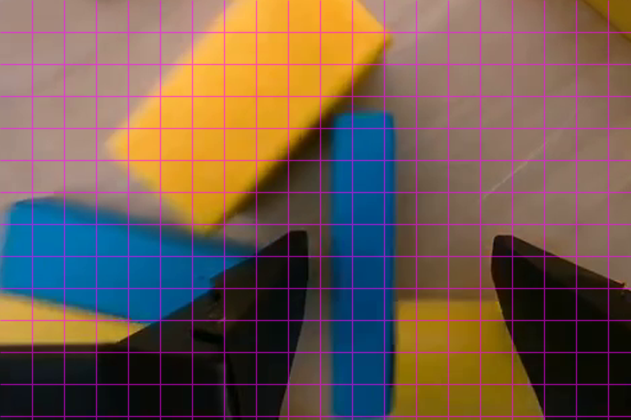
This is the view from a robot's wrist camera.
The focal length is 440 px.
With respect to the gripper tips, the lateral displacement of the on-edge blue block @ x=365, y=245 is 9 millimetres left.
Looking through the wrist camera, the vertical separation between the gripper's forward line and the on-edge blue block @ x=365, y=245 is 8 millimetres up.
